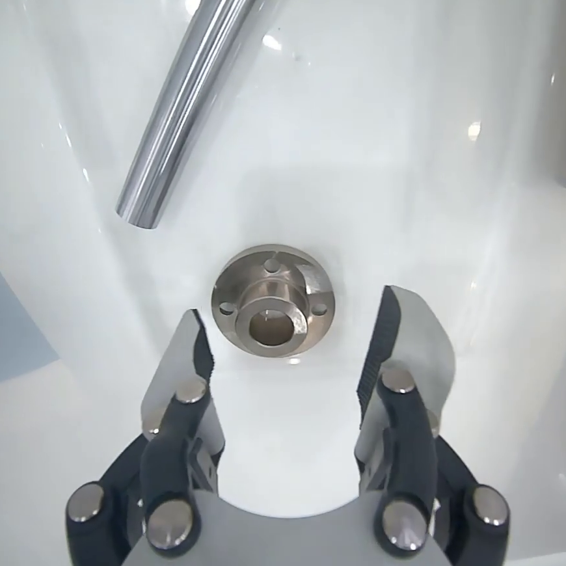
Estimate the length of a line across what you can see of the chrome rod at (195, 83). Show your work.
Physical size: about 1.7 cm
Opposite edges: (168, 71), (212, 91)
Apparent size = sqrt((212 - 168)^2 + (91 - 71)^2) = 48 px
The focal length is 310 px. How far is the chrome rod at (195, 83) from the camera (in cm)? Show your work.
Distance from the camera = focal length * physical size / apparent size = 310 * 1.7 / 48 = 11.0 cm
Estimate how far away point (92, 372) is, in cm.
18.5
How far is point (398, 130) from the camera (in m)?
0.125
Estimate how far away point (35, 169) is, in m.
0.129
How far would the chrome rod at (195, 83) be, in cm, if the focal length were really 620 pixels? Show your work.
Distance from the camera = focal length * physical size / apparent size = 620 * 1.7 / 48 = 22.0 cm
